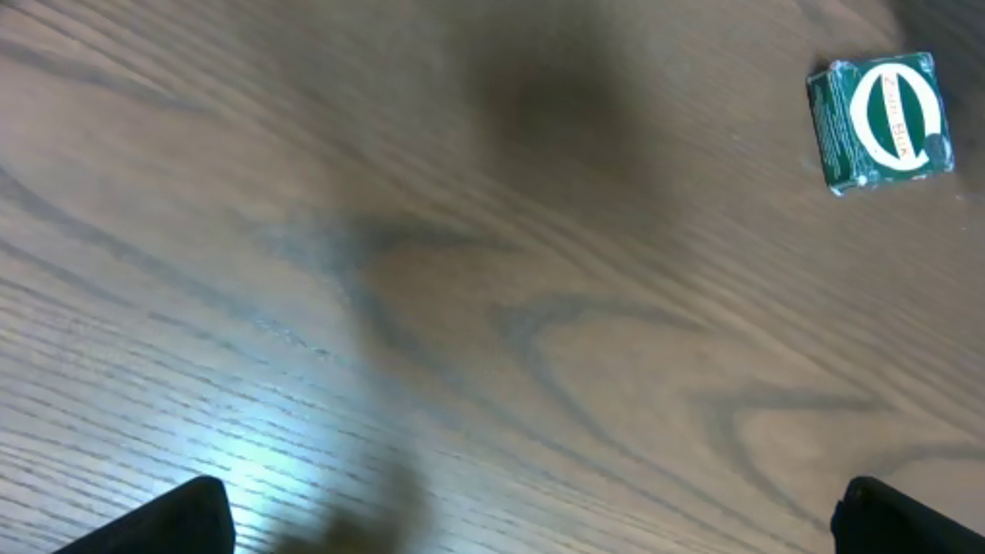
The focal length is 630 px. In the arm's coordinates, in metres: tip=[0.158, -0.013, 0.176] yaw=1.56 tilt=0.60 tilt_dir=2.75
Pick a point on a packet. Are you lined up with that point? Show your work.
Packet: pixel (881, 124)
Where the gripper would land, going straight down: (419, 409)
Error right in the image ≈ 0.225 m
Error up in the image ≈ 0.143 m
Image right, in the arm's axes = (cos(yaw), sin(yaw)) = (cos(1.56), sin(1.56)) = (0.011, 1.000)
Image up, in the arm's axes = (-sin(yaw), cos(yaw)) = (-1.000, 0.011)
Move = error right * image right + error up * image up = 0.225 * (0.011, 1.000) + 0.143 * (-1.000, 0.011) = (-0.141, 0.227) m
New position = tip + move = (0.158, -0.013) + (-0.141, 0.227) = (0.017, 0.214) m
Distance to move = sqrt((-0.141)^2 + 0.227^2) = 0.267 m
Lined up (within 0.02 m)? 0.267 >= 0.02, so no
